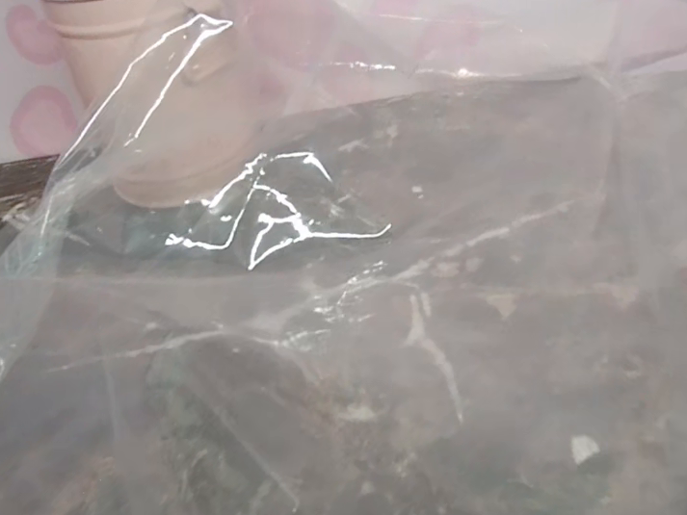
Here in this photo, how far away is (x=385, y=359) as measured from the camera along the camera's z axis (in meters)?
0.27

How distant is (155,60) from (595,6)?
0.32m

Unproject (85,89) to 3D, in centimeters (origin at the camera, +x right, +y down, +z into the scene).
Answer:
(-13.6, -8.5, 35.9)

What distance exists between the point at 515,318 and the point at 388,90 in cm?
24.1

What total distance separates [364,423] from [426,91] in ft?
0.89

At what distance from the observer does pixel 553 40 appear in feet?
1.55

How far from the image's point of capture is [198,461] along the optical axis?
250 mm

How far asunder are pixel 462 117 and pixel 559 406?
0.23m

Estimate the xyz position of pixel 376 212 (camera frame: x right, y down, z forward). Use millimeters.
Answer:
(19, -23, 351)

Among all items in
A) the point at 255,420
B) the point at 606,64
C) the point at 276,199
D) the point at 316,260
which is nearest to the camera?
the point at 255,420

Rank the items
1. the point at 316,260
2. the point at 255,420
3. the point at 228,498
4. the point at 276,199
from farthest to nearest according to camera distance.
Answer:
the point at 276,199, the point at 316,260, the point at 255,420, the point at 228,498

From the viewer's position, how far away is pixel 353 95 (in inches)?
18.44

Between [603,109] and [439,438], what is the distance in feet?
0.84

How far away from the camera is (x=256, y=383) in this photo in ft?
0.90

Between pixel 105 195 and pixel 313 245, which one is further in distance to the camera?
pixel 105 195

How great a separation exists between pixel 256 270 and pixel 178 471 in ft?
0.35

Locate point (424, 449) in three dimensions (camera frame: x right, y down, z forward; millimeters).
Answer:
(30, 66, 236)

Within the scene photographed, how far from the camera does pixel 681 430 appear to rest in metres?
0.22

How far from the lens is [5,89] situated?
0.48 meters

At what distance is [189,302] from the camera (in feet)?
1.05

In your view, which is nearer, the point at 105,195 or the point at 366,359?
the point at 366,359

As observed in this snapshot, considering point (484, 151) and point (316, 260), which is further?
point (484, 151)

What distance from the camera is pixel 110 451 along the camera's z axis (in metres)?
0.26
